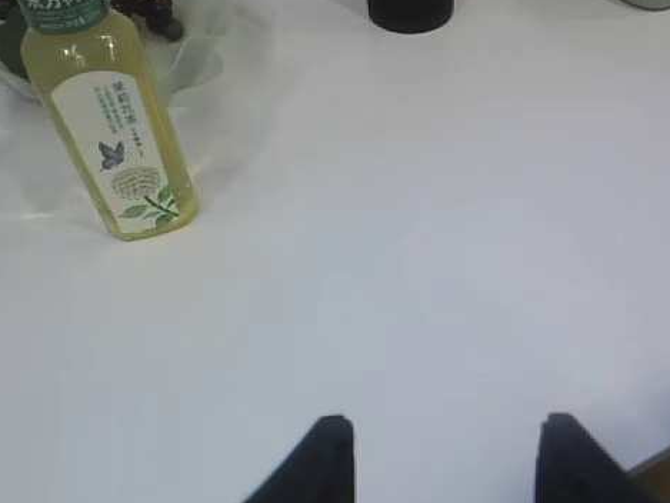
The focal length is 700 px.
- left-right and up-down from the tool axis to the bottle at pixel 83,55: 19 cm to the left, 5 cm up
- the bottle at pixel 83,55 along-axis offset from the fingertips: 29 cm
